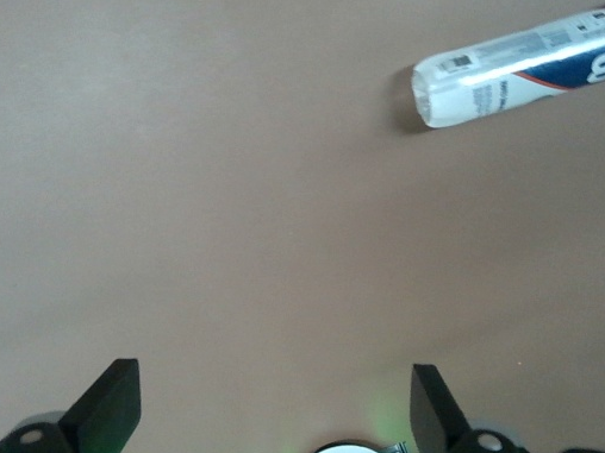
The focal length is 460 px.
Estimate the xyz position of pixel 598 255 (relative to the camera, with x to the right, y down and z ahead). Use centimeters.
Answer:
(39.3, 3.8, 60.6)

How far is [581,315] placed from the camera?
2.097 ft

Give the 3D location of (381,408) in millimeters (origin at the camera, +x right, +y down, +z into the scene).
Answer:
(116, 267, 682)

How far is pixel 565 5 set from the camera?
0.493 metres

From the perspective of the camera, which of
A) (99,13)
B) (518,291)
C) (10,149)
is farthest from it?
(518,291)

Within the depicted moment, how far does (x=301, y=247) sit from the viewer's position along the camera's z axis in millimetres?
583

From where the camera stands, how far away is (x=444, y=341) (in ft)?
2.114

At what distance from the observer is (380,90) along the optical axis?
517 millimetres

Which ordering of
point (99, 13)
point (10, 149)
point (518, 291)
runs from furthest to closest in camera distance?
point (518, 291)
point (10, 149)
point (99, 13)

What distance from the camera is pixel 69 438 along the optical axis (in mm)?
113

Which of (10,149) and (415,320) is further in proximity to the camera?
(415,320)

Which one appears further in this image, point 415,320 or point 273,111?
point 415,320

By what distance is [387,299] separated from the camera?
0.615m

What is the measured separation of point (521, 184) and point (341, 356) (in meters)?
0.327

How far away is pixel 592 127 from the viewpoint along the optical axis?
54.3 cm

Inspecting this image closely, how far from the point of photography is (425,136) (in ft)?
1.766

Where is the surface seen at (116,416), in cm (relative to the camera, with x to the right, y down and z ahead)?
(-5.4, 5.5, 13.4)

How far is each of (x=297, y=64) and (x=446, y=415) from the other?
448 millimetres

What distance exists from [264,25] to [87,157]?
0.252 meters

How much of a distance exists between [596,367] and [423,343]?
10.57 inches

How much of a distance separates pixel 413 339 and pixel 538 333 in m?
0.178

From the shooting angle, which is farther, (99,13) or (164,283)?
(164,283)

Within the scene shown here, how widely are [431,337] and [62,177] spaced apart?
1.691 feet
